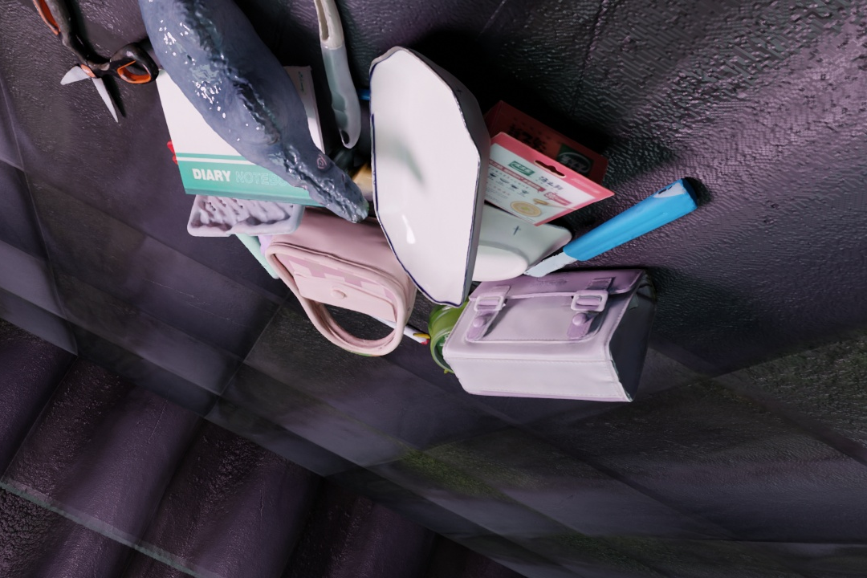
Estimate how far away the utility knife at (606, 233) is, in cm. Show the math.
Edge pixels: (526, 275), (694, 191)
True size across the line of sight: about 18.3 cm
Size in pixels = sqrt((694 - 526)^2 + (275 - 191)^2) = 188 px
Focal length: about 740 px
Depth = focal length * true size / size in pixels = 740 * 18.3 / 188 = 72.0 cm
